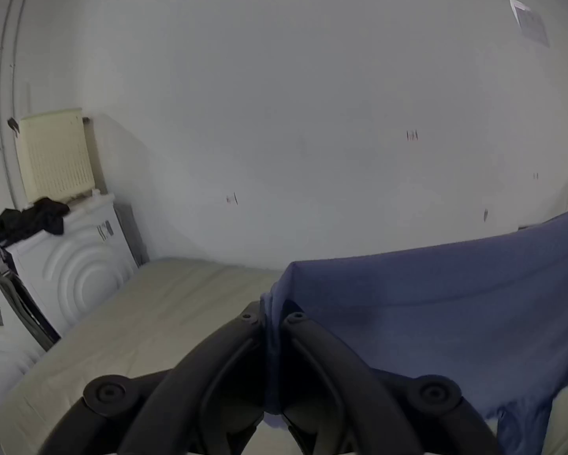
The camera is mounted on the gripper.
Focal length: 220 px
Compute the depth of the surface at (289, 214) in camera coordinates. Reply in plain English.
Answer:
It's 80.8 centimeters away.
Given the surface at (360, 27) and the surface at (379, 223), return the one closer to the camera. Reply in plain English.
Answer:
The surface at (360, 27) is nearer.
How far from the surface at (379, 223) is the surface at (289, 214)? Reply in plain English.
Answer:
32.1 centimeters
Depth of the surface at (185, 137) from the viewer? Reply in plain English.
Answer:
76.6 centimeters from the camera.
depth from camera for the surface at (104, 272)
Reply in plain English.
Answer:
80.8 centimeters.
